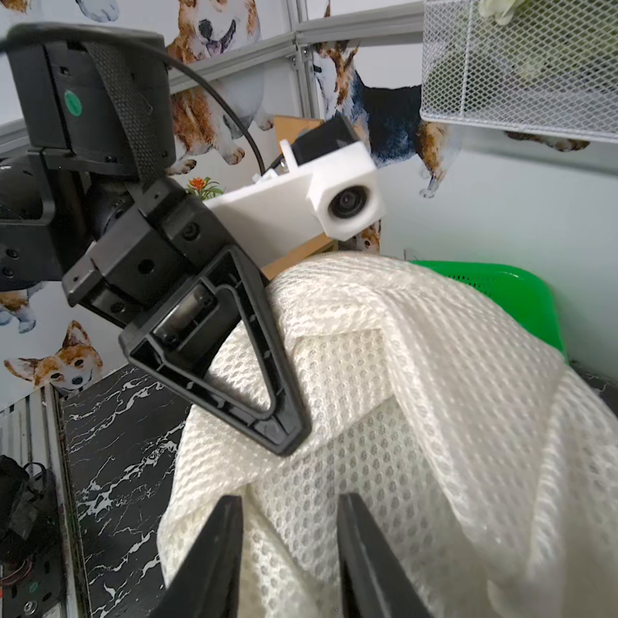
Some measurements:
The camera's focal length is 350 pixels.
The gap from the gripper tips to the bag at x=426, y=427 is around 45 millimetres.
